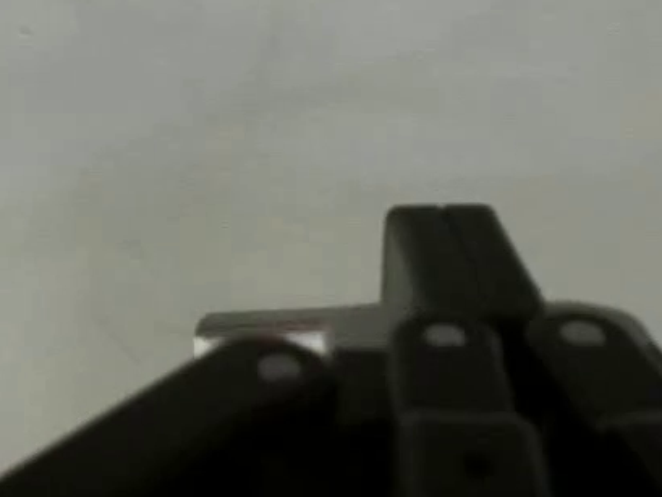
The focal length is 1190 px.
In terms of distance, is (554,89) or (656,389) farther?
(554,89)

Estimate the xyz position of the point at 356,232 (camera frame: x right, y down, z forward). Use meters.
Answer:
(0.007, -0.005, 0.321)

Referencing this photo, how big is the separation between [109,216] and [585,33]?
14.1 cm

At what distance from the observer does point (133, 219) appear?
0.32 meters

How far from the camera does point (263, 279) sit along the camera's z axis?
31.7 cm

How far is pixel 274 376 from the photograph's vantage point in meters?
0.12

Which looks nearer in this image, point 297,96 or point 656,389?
point 656,389

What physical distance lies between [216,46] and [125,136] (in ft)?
0.12

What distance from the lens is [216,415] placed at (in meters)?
0.11

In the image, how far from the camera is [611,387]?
0.402ft

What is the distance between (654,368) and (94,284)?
0.21 m

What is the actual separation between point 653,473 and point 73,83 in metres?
0.25

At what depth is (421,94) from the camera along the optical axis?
329 millimetres

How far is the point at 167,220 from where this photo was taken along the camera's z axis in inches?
12.53

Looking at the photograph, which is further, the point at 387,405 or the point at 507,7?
the point at 507,7

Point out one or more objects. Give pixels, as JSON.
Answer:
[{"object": "switch", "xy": [301, 321]}]

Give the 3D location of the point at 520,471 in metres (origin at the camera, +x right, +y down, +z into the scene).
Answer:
(0.016, 0.018, 0.101)

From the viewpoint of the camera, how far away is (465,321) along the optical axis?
136mm
